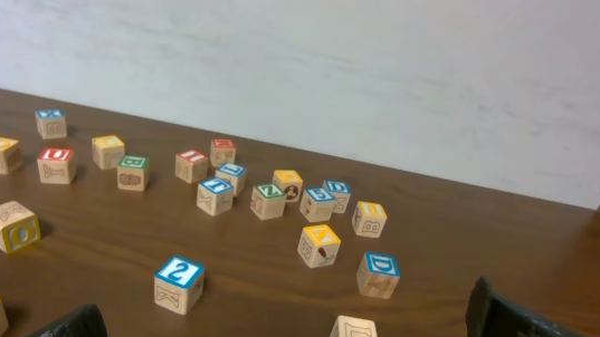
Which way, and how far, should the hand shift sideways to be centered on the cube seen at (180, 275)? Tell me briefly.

For the cube seen at (180, 275): 8 centimeters left.

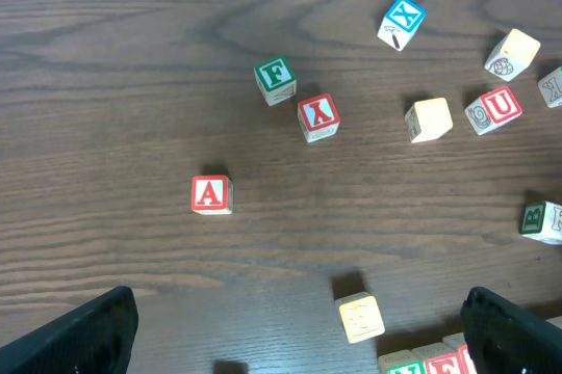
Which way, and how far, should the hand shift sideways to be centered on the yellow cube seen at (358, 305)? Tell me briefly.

For the yellow cube seen at (358, 305): 5 centimeters right.

